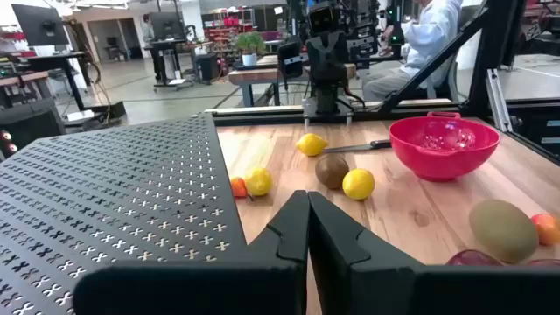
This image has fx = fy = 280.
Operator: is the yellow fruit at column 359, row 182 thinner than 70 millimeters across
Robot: Yes
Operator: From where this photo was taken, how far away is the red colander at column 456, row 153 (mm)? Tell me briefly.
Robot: About 375 millimeters from the camera.
